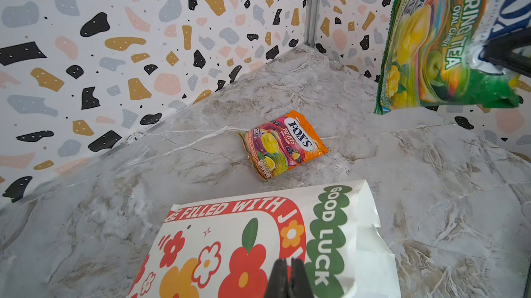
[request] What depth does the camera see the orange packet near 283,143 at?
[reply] About 45.8 centimeters.
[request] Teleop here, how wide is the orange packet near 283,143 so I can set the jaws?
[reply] Maybe 15.6 centimeters.
